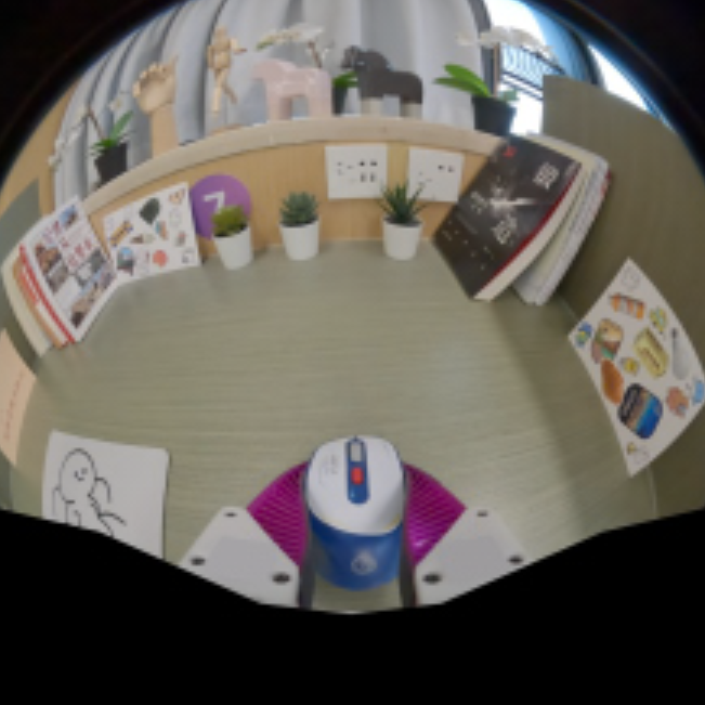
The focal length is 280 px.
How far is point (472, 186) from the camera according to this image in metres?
0.360

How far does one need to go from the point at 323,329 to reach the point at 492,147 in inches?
15.54

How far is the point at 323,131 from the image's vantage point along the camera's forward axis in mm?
304

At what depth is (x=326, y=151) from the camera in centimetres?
32.6

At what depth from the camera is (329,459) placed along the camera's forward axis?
0.127 m

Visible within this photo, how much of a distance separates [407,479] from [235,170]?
1.434 feet

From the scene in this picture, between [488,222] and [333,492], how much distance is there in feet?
1.220

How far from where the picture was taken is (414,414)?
9.19 inches

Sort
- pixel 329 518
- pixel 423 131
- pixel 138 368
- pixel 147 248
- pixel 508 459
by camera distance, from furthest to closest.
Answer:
pixel 147 248 → pixel 423 131 → pixel 138 368 → pixel 508 459 → pixel 329 518

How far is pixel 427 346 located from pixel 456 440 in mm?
106

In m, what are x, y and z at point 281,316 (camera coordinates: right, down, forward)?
(-0.082, -0.041, 0.318)

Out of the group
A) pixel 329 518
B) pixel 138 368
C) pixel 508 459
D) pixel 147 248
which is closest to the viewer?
pixel 329 518

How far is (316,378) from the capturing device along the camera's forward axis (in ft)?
0.852

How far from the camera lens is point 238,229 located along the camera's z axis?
1.203 ft

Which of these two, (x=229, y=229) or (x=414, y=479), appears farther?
(x=229, y=229)

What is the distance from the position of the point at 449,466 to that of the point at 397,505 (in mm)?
109

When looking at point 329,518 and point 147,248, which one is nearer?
point 329,518

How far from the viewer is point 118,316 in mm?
337

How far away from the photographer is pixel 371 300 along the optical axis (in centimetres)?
33.5

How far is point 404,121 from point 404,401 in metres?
0.377

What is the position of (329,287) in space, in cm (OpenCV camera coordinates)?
(-2.9, -8.3, 35.5)

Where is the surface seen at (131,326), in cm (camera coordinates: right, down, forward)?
(-32.2, -3.9, 31.9)

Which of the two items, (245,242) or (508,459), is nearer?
(508,459)
